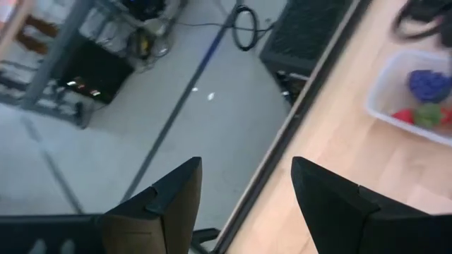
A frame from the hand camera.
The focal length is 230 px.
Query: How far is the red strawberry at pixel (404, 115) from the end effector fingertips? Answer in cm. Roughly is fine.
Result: The fingertips are 37 centimetres from the red strawberry at pixel (404, 115).
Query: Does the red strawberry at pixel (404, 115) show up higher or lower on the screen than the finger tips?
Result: The red strawberry at pixel (404, 115) is higher in the image.
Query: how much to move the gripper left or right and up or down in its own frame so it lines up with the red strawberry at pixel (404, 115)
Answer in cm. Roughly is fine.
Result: The in-plane displacement from the gripper axis to the red strawberry at pixel (404, 115) amounts to 27 centimetres to the right and 5 centimetres down.
